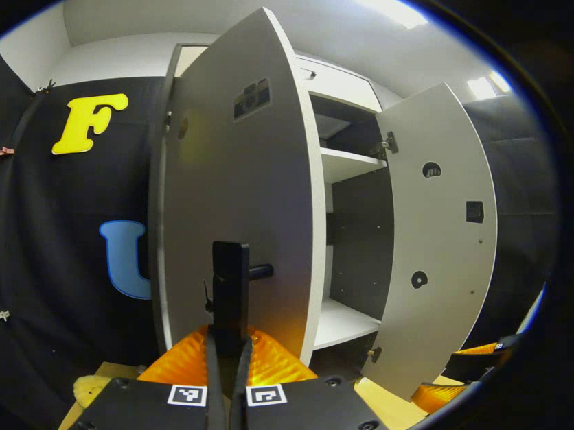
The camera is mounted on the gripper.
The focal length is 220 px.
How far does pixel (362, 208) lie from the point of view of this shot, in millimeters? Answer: 612 mm
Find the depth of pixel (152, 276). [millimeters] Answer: 260 mm
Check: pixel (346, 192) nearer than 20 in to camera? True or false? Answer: false
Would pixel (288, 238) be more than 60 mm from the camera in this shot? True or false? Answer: true
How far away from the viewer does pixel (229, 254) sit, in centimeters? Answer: 10.0 cm
